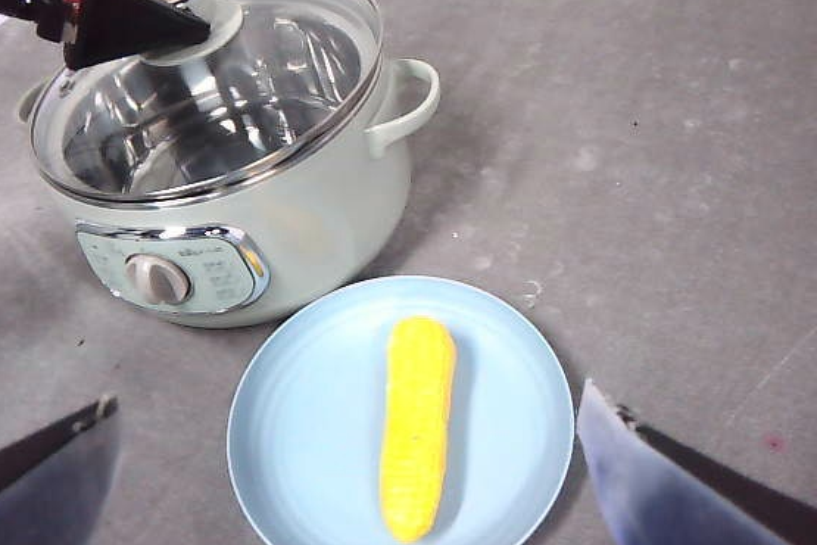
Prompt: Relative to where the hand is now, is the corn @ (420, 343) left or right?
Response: Right

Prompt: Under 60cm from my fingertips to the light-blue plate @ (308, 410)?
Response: Yes

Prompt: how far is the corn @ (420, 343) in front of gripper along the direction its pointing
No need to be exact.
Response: 24cm

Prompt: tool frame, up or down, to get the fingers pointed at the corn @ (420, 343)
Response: Down

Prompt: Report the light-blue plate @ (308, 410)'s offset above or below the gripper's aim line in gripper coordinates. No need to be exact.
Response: Down 15cm

